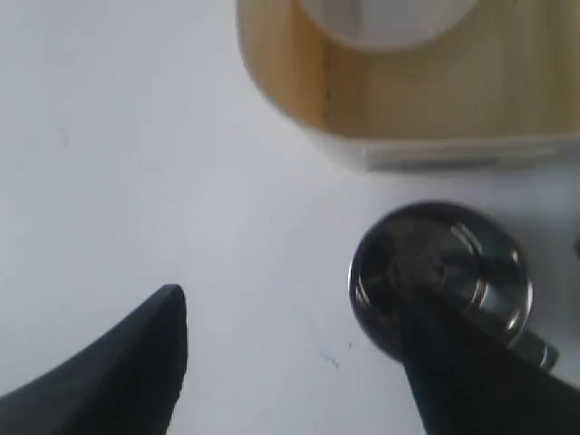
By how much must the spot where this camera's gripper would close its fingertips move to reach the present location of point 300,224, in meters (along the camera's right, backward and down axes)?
(0.007, -0.202, -0.012)

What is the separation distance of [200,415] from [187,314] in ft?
0.223

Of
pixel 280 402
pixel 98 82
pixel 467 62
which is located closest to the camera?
pixel 280 402

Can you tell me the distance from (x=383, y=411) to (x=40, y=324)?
25.6 cm

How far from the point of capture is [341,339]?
30.4cm

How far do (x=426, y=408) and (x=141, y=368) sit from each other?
0.207 ft

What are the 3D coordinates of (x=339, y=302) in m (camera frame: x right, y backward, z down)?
(0.035, -0.308, 0.072)

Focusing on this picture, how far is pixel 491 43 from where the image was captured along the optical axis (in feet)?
1.065

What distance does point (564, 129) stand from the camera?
0.304m

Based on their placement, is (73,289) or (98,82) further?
(98,82)

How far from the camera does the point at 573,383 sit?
279 millimetres

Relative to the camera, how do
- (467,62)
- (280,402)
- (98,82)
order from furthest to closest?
1. (98,82)
2. (467,62)
3. (280,402)

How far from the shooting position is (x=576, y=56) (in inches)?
12.14

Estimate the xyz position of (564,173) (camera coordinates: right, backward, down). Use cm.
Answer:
(18.4, -30.1, -1.6)

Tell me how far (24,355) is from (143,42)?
0.849 ft

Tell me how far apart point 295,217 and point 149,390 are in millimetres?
235

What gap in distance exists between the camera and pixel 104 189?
0.348m

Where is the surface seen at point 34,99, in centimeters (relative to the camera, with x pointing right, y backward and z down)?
(-20.8, -37.1, -8.1)

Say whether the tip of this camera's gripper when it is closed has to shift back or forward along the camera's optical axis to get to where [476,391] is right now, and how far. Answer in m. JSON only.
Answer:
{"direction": "back", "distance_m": 0.043}

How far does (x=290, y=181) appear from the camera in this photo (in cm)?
32.8

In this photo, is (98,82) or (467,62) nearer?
(467,62)

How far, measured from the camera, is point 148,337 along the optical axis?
9.0 cm

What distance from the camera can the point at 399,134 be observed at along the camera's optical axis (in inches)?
12.73

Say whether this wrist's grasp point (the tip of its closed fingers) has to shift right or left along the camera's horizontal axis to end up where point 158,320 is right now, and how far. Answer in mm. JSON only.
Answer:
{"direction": "left", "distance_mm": 29}

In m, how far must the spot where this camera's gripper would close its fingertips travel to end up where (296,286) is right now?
0.197

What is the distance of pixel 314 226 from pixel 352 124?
80 millimetres

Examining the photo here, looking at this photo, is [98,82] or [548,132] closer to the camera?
[548,132]
